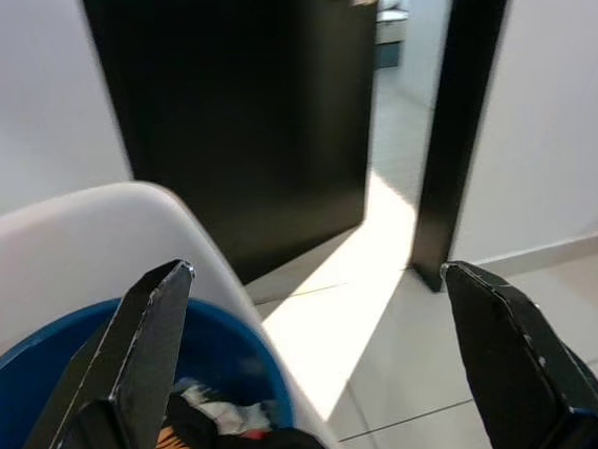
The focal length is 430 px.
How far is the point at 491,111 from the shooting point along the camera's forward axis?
0.997m

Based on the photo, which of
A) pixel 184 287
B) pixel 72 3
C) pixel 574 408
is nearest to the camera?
pixel 574 408

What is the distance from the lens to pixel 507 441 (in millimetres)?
79

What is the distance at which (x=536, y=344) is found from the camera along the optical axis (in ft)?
0.250

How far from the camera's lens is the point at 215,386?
0.493 m

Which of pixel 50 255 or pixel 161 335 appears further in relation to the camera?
pixel 50 255

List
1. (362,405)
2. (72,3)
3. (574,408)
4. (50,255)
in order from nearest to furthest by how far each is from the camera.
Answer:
(574,408)
(50,255)
(72,3)
(362,405)

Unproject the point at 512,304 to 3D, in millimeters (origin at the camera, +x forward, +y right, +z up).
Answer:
(85, 42, -16)

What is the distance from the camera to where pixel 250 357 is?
452 mm

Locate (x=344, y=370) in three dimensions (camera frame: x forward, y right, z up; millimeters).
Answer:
(1114, 118, -380)

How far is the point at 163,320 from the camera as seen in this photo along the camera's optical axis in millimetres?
89

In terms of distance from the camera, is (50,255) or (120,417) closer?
(120,417)

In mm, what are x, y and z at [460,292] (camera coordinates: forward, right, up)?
(102, 38, -16)

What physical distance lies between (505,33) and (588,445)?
39.93 inches

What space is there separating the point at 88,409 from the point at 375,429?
1.034 meters

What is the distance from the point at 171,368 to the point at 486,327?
0.222 ft

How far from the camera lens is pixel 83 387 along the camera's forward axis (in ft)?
0.224

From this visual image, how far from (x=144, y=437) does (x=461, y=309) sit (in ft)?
0.240

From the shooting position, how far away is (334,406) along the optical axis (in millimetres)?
1027

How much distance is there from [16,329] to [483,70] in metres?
0.989

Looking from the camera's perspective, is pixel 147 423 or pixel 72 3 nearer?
pixel 147 423

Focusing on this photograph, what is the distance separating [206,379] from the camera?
1.621 feet

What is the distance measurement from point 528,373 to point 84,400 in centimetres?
7.5
